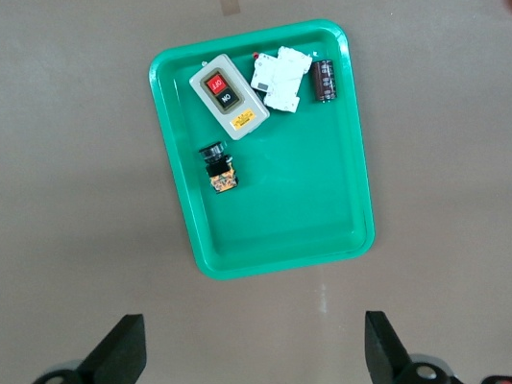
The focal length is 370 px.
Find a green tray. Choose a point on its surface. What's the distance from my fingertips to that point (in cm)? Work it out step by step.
Where the fingertips would meet: pixel (257, 319), depth: about 16.4 cm
Green tray: pixel (298, 210), depth: about 55.4 cm
Ahead = object depth - fingertip depth = 55.4 - 16.4 = 39.0 cm
Right of the fingertips: about 3.6 cm
Down from the fingertips: about -1.5 cm
Total distance = sqrt(ahead^2 + right^2 + down^2) = sqrt(39.0^2 + 3.6^2 + (-1.5)^2) = 39.2 cm
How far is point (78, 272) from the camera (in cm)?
58.1
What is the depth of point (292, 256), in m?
0.556
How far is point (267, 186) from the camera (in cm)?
54.5
